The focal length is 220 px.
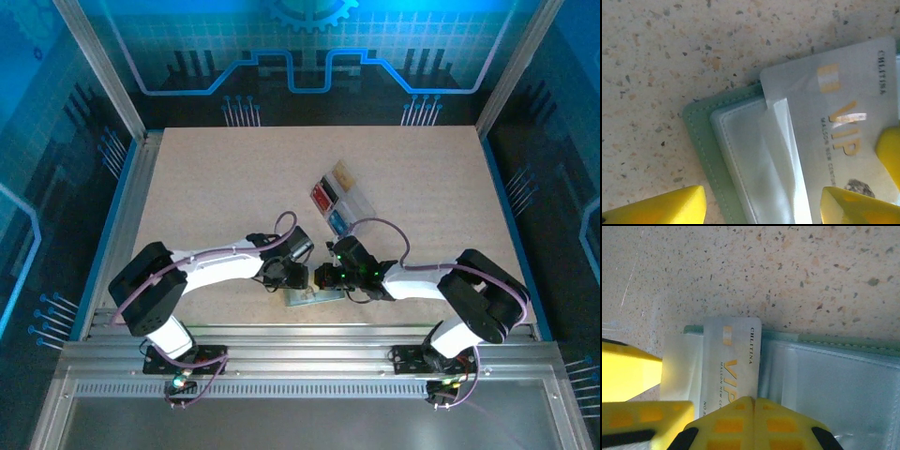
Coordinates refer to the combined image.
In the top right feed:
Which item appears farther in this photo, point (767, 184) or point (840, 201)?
point (767, 184)

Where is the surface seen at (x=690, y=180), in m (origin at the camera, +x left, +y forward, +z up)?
(0.030, 0.108, -0.034)

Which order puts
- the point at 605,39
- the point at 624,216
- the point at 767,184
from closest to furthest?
1. the point at 624,216
2. the point at 605,39
3. the point at 767,184

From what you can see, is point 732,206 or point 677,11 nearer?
point 677,11

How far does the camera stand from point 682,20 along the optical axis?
0.09 metres

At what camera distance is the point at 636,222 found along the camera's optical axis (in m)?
0.07

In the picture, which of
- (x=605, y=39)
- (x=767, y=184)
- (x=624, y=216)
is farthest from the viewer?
(x=767, y=184)

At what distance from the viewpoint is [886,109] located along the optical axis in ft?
0.31

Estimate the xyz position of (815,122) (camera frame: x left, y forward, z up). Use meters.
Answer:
(-0.028, 0.094, -0.005)

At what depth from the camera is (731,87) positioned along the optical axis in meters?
0.10

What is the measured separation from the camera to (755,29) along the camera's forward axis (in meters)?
0.09

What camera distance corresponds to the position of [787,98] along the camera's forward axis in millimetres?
91

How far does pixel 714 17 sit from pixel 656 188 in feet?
0.28

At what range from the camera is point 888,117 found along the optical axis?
9.4cm

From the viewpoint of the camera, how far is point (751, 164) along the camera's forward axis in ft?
0.36

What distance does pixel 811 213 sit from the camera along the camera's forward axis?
4.20 inches

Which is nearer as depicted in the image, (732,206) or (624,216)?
(624,216)

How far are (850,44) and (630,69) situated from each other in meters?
0.10

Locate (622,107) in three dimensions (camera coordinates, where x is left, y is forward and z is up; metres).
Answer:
(0.055, 0.095, 0.002)

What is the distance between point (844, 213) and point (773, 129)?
0.04 meters

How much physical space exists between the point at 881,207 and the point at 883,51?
61 mm

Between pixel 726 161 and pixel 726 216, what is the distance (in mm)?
33
